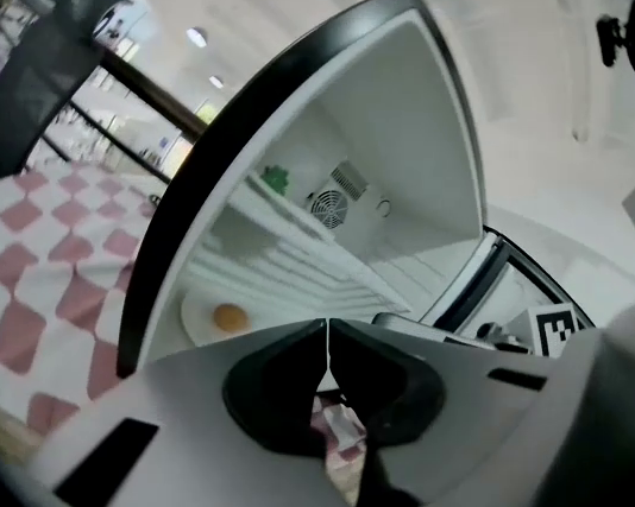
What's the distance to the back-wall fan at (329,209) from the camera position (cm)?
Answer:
34.0
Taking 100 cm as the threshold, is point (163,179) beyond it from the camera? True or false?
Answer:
false
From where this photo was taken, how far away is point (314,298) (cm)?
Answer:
46.0
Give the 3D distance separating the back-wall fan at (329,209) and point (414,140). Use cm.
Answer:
19.4
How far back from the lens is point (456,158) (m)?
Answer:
0.161
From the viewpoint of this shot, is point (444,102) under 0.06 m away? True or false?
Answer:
false
